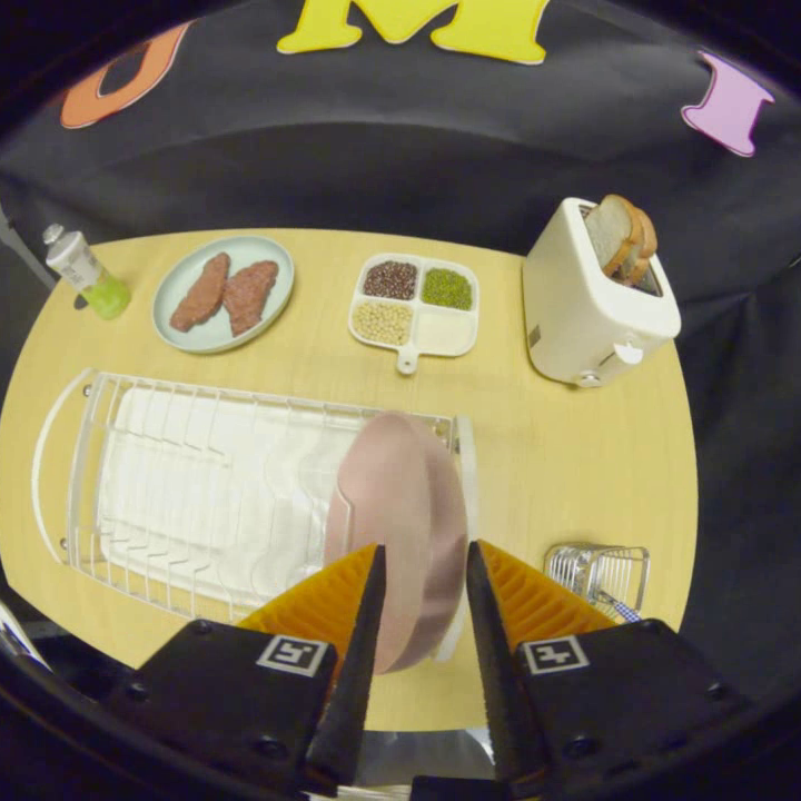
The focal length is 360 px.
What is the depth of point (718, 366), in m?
0.70
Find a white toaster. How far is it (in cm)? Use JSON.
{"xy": [593, 300], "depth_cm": 31.4}
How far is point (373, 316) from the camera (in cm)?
44.2
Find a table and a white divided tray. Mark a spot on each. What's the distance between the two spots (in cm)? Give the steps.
Table: at (576, 455), depth: about 42.3 cm
White divided tray: at (415, 306), depth: about 45.4 cm
Difference across the image: about 30.2 cm
Depth difference = 45.4 - 42.3 = 3.1 cm
Distance = sqrt(difference across the image^2 + depth difference^2) = sqrt(30.2^2 + 3.1^2) = 30.4 cm
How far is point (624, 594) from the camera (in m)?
0.36
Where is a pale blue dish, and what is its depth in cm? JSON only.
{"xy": [224, 295], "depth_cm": 41.4}
